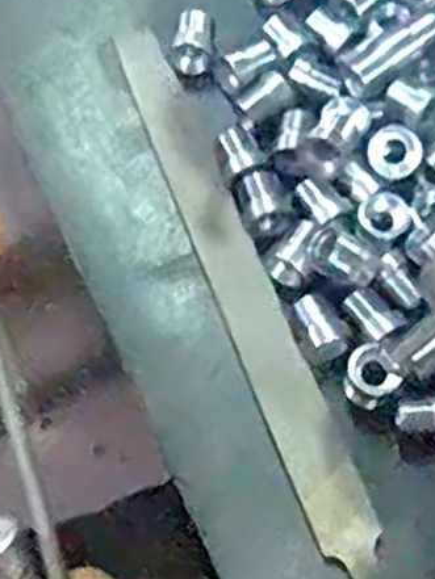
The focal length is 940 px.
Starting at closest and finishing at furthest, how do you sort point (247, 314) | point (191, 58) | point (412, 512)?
point (412, 512) → point (247, 314) → point (191, 58)

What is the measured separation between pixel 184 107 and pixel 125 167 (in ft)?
0.130

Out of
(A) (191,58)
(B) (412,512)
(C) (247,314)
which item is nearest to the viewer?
(B) (412,512)

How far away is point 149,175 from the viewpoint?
1.328 feet

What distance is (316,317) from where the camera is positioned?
361mm

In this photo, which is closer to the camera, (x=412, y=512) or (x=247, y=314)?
(x=412, y=512)

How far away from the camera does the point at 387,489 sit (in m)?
0.345

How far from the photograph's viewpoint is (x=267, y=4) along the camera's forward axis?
442 millimetres

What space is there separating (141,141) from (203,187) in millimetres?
37

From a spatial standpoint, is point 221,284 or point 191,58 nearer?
point 221,284

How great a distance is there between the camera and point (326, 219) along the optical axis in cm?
37.8

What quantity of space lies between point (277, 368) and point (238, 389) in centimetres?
1.8

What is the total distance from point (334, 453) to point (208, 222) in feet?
0.358

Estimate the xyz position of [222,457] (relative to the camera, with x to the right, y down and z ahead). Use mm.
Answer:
(2, 65, 358)

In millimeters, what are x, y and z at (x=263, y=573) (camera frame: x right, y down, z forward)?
(17, 104, 337)

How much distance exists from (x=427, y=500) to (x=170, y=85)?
0.212 meters

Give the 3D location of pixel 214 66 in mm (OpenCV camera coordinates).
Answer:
(-1, -100, 423)

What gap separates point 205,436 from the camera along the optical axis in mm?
362

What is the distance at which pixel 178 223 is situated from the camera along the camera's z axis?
39.4 centimetres

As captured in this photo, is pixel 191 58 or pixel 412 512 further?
pixel 191 58

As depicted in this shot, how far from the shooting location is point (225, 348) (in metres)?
0.374

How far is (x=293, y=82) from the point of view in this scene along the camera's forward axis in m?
0.409

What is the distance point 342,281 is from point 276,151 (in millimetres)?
68
